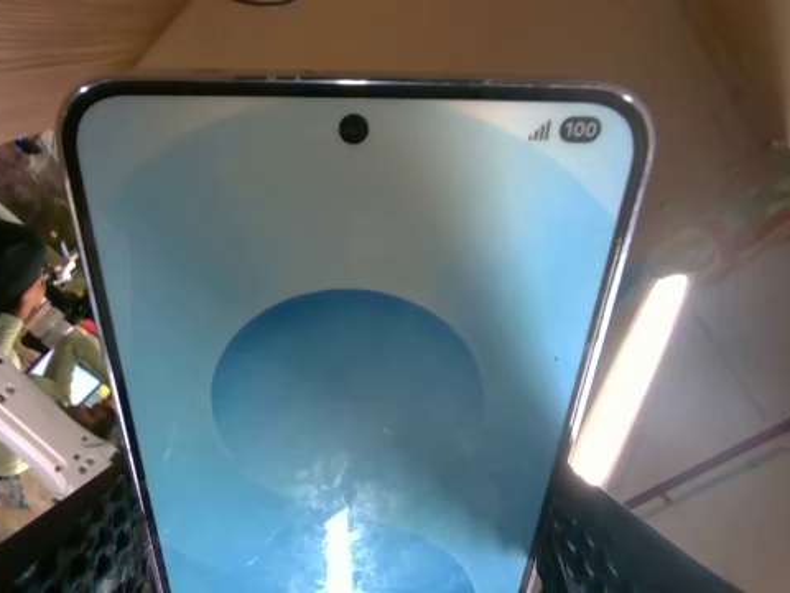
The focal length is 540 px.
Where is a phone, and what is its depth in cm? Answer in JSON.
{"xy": [356, 233], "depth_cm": 7.5}
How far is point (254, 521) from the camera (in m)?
0.092
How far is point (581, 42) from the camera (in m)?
0.737
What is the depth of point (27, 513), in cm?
282.9
